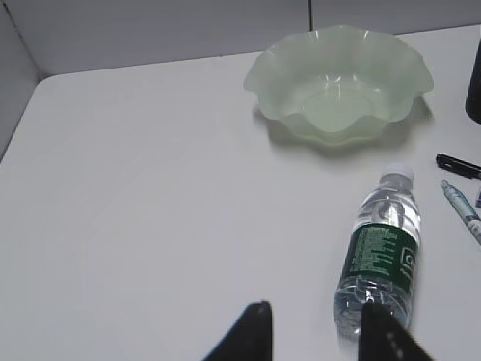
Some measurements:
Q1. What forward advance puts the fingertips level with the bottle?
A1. About 237 millimetres.

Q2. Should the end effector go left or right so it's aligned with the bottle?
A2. Right.

